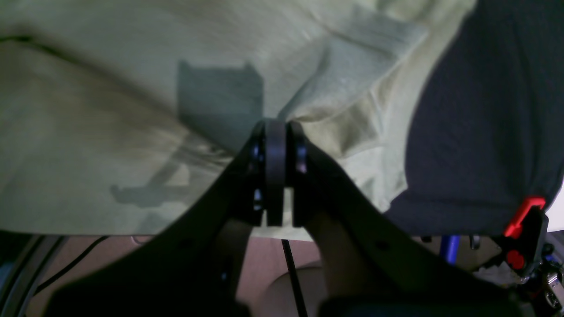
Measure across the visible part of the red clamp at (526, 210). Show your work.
Actual size ≈ 6.1 cm
Edge pixels: (506, 236), (539, 196)
Size in pixels = √((539 − 506)² + (236 − 196)²) = 52 px
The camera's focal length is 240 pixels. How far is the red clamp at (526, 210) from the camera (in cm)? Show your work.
Distance = focal length × actual size / size in pixels = 240 × 6.1 / 52 = 28.2 cm
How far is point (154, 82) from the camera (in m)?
0.147
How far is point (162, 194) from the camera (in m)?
0.183
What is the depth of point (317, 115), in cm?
17.4
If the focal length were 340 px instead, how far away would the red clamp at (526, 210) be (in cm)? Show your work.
Distance = focal length × actual size / size in pixels = 340 × 6.1 / 52 = 39.9 cm
